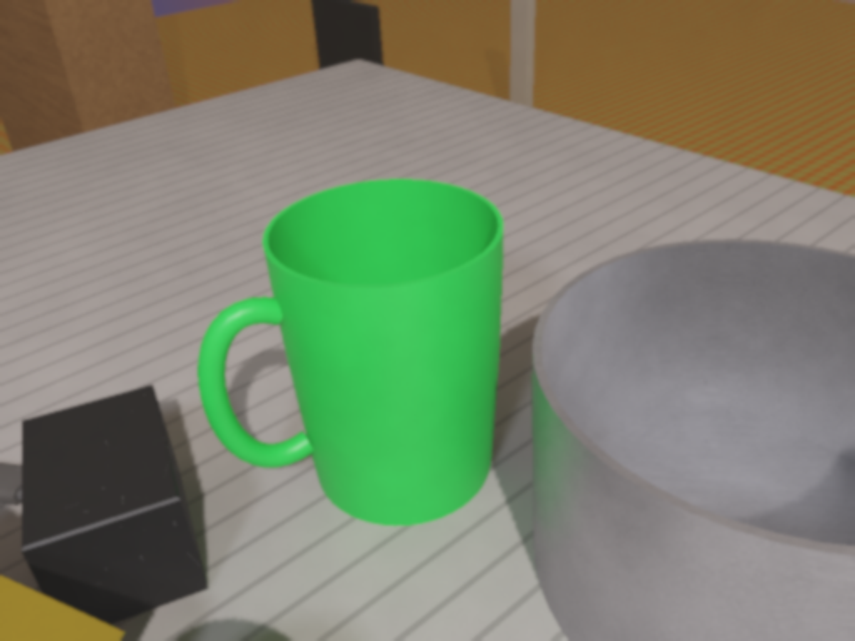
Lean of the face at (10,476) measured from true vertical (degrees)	89 degrees
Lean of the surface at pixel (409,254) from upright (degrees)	2 degrees
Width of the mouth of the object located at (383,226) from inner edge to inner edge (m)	0.084 m
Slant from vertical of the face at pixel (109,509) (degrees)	89 degrees
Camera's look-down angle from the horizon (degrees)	33 degrees
